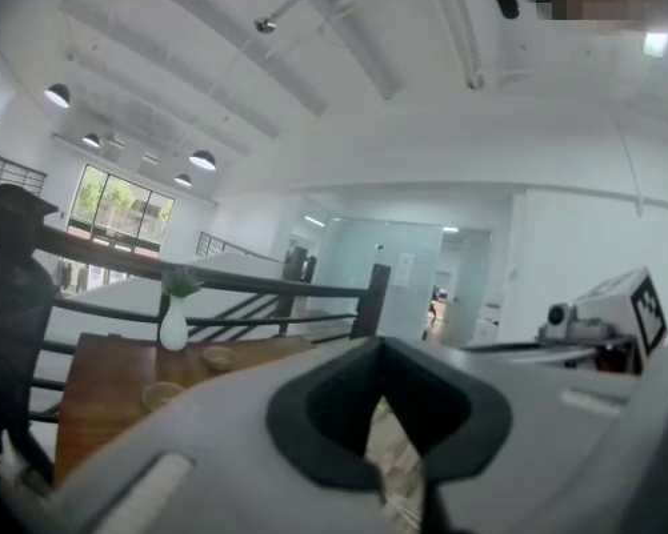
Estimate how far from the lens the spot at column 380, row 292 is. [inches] 79.2in
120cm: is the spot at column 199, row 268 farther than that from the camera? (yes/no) No
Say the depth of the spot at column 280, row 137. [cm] 394.0cm
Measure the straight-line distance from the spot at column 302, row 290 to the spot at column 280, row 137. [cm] 413.7cm
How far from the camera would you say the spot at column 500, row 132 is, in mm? 1197mm
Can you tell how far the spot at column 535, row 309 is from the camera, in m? 1.019m
